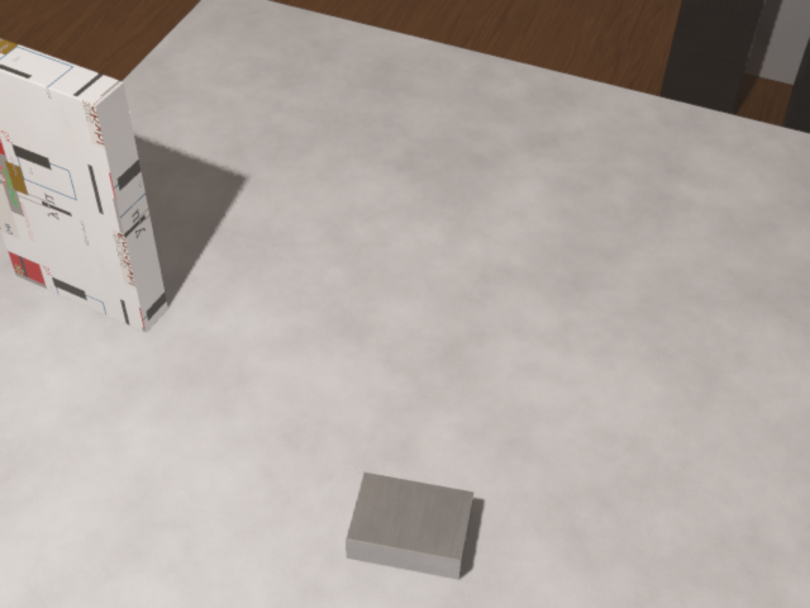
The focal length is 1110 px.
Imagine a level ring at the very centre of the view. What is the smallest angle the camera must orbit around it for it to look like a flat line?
47 deg.
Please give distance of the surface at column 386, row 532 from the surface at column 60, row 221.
0.271 m.
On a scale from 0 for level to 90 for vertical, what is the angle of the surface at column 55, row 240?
90 deg.
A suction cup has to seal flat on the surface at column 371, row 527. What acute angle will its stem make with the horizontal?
90 deg.
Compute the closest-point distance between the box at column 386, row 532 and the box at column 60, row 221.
0.182 m.
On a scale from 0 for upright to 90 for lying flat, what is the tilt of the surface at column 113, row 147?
0 deg.
